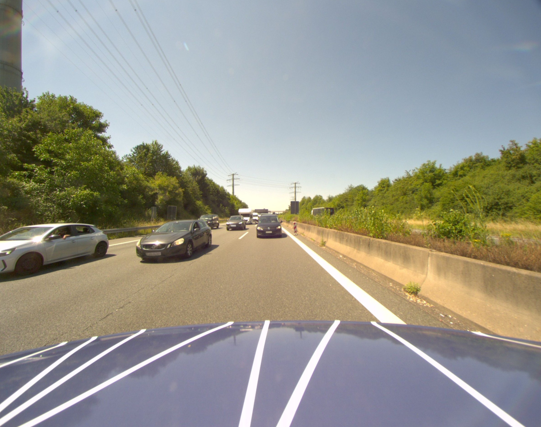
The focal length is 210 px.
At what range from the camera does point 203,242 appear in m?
9.45

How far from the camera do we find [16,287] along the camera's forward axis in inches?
205

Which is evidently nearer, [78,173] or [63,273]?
[63,273]

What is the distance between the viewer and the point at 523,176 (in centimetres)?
2289

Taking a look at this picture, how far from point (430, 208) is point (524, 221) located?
46.0 feet

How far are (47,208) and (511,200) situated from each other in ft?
142

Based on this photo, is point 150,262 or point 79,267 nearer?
point 150,262

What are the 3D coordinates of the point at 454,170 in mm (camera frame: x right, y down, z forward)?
(35966, -8353, 41045)

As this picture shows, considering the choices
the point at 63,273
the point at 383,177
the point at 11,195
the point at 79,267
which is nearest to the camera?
the point at 63,273

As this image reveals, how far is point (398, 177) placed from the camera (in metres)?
60.3

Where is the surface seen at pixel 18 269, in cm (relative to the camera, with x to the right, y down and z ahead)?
(-695, 154, 558)

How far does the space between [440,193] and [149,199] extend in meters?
45.7

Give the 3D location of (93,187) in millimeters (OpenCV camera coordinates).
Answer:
(-16722, -2464, 19335)

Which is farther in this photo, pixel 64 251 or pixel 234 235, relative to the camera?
pixel 234 235

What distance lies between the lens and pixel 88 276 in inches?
238

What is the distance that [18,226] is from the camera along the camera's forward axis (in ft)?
42.6

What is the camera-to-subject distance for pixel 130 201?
26.6 m

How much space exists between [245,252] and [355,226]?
489 cm

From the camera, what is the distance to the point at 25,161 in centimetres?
1931

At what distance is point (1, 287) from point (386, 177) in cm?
6791

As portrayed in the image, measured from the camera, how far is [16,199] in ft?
49.7

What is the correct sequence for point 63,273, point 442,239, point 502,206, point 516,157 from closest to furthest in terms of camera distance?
point 442,239
point 63,273
point 502,206
point 516,157

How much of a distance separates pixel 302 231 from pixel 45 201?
22.3 m
